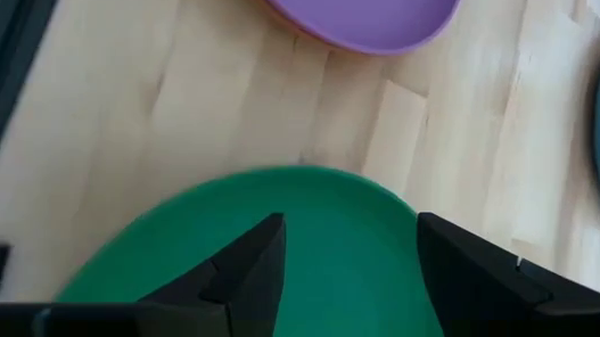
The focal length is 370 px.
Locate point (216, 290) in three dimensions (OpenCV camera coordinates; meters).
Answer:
(-0.014, 0.020, 0.063)

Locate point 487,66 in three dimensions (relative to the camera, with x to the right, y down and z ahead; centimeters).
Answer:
(16.6, -9.0, 31.4)

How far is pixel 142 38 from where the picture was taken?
20.1 cm

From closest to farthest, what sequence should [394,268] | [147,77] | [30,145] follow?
1. [30,145]
2. [147,77]
3. [394,268]

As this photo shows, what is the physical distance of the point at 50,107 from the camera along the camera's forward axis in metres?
0.185

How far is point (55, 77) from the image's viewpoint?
7.32 inches

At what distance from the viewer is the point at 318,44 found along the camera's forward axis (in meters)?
0.244

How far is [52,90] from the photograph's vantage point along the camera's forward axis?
186 millimetres

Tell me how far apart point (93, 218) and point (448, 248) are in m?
0.177

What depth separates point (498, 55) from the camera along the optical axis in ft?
1.047

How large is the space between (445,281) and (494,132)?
27.7 cm

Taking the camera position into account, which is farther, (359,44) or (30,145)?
(359,44)

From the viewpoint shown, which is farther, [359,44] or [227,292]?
[359,44]

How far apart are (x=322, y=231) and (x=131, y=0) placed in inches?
6.62

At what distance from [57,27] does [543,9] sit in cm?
40.5

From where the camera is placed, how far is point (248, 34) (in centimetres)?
22.5

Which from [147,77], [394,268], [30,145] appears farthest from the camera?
[394,268]

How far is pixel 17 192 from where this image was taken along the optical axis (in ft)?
0.593

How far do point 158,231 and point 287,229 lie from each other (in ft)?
0.237

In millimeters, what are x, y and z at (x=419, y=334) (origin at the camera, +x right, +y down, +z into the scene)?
(83, 115, 251)

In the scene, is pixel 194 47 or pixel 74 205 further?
pixel 194 47

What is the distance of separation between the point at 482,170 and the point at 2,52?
1.081 ft

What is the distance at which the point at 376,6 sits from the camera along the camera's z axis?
251mm
